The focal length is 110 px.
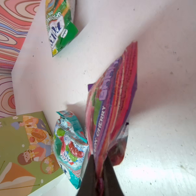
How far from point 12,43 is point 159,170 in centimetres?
72.2

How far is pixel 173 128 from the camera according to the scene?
0.432 ft

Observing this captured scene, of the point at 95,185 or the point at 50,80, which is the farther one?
the point at 50,80

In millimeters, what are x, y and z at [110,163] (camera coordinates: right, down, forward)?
(9, 44, 79)

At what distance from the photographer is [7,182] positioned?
0.214 m

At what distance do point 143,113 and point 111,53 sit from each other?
105 millimetres

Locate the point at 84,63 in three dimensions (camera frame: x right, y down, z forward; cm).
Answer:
(-3.0, -7.0, 23.4)

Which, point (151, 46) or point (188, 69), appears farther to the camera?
point (151, 46)

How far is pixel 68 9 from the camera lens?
207mm

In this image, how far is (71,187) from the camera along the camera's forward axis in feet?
0.964

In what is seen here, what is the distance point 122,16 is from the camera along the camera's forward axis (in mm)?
171

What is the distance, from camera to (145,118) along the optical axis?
15.2 cm

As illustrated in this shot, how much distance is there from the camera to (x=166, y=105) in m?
0.135

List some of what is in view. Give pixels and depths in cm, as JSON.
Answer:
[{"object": "teal snack", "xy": [69, 145], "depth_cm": 19.8}, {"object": "purple snack", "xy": [110, 110], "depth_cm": 8.3}]

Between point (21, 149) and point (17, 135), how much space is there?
3.6 centimetres

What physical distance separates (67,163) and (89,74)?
0.546 feet

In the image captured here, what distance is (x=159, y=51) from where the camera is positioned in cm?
13.9

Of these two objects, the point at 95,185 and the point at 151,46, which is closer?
the point at 95,185
